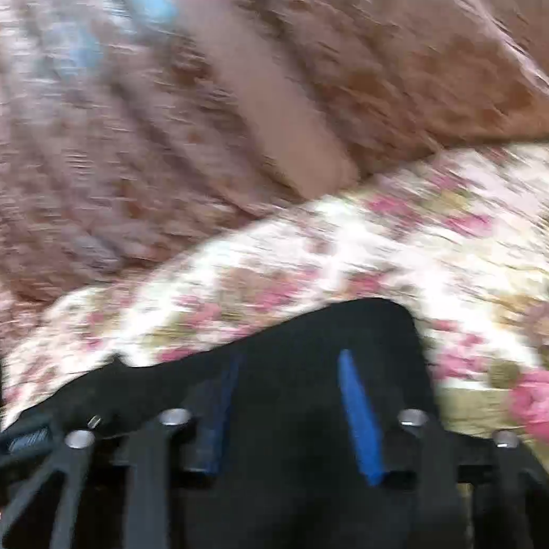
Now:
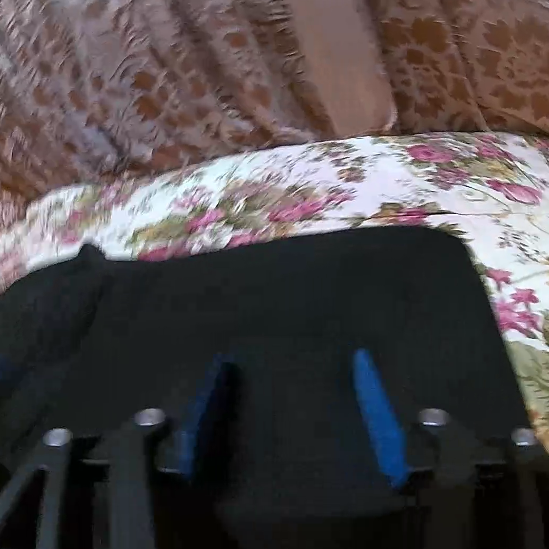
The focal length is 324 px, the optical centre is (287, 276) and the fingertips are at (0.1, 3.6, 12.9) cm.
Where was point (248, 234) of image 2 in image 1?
[240, 327]
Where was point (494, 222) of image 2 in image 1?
[445, 268]
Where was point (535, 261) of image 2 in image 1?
[481, 301]
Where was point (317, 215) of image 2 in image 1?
[294, 299]
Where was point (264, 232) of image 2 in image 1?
[253, 323]
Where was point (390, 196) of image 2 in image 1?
[354, 264]
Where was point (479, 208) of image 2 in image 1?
[433, 255]
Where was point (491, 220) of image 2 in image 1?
[443, 266]
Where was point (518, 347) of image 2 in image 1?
[454, 392]
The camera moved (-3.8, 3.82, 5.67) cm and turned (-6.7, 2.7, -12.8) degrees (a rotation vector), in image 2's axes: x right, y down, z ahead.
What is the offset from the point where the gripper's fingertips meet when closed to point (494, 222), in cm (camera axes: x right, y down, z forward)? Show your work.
In image 1: (445, 268)
Lens distortion: too large to triangulate
Depth ≈ 23.5 cm
Right of the camera ≈ 17.9 cm
Down from the camera ≈ -4.6 cm
From the fingertips = (right, down, depth) − fingertips = (17.9, -4.6, 23.5) − (0.1, 3.6, 12.9) = (17.8, -8.2, 10.6) cm
Would the fingertips close on that exact spot? no
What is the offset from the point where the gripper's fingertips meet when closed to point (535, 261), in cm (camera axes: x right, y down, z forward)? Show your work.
In image 1: (481, 301)
Lens distortion: too large to triangulate
Depth ≈ 18.8 cm
Right of the camera ≈ 18.3 cm
Down from the camera ≈ -1.1 cm
From the fingertips = (right, down, depth) − fingertips = (18.3, -1.1, 18.8) − (0.1, 3.6, 12.9) = (18.2, -4.7, 5.9) cm
Would the fingertips close on that exact spot? no
